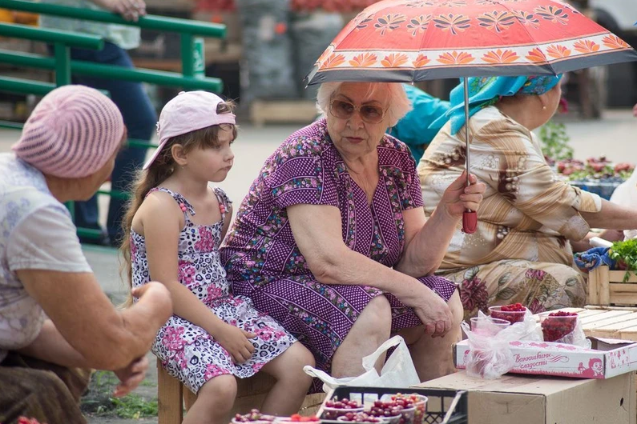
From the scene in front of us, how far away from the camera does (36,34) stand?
11.5 m

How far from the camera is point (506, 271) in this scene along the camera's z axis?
26.5ft

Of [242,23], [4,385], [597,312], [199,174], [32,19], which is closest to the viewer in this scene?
[4,385]

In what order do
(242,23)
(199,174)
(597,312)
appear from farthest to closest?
(242,23) > (597,312) > (199,174)

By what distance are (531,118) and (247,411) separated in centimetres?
225

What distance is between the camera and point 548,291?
8.09m

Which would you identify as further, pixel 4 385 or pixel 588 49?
pixel 588 49

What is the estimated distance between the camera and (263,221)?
22.2 feet

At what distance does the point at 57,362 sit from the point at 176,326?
117 cm

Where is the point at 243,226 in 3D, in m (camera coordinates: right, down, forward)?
(-0.24, 0.05, 6.82)

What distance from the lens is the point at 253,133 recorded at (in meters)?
27.4

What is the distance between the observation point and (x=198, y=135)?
6.38 metres

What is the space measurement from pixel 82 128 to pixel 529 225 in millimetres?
3966

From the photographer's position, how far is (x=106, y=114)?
4.62m

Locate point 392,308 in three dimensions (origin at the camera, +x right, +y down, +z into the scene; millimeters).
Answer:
(233, 305, 6748)

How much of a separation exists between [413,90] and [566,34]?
9.49ft

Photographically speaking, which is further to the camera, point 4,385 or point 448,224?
point 448,224

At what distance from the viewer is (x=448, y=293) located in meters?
7.00

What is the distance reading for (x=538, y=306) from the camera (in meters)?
8.07

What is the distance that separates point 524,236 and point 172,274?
99.2 inches

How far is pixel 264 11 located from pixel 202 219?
71.8 ft

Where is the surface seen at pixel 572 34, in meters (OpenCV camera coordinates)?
(0.80, -0.56, 6.72)

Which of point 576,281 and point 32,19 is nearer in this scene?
point 576,281
